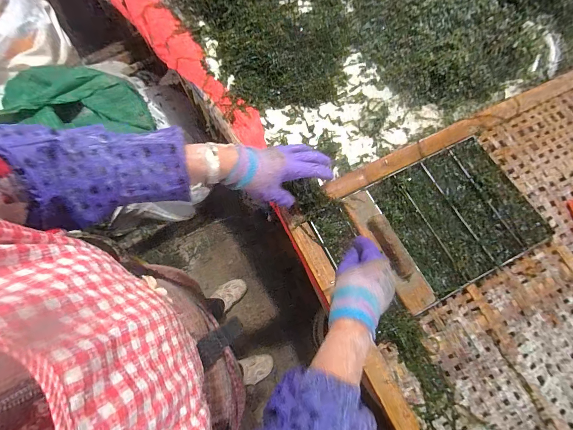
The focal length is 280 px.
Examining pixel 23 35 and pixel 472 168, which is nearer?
pixel 472 168

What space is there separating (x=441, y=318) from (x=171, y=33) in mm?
848

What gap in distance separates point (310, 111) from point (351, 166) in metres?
0.175

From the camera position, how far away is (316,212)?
498 millimetres

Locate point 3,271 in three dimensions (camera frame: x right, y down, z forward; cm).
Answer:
(-17.7, 3.6, 17.8)

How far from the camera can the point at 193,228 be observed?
1.299 m

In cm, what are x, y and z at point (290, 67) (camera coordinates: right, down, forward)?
(0.9, -34.8, 67.1)

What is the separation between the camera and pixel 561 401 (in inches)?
17.02

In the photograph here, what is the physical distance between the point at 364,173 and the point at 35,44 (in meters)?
1.244

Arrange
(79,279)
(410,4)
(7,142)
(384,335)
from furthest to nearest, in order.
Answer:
(410,4)
(384,335)
(7,142)
(79,279)

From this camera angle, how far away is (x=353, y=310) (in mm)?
333

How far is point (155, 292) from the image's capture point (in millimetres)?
256

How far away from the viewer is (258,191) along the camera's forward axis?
15.72 inches

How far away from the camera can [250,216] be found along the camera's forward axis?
1325 mm

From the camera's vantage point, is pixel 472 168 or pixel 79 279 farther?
pixel 472 168

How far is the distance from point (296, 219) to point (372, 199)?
0.139 meters

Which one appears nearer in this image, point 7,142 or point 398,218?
point 7,142

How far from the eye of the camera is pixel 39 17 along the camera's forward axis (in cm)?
101.8

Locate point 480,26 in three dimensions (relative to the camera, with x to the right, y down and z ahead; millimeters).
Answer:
(426, -413, 623)

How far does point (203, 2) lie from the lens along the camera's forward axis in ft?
2.324

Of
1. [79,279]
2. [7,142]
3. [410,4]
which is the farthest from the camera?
[410,4]

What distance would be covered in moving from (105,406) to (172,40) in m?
0.778

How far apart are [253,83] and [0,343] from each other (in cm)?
62.9
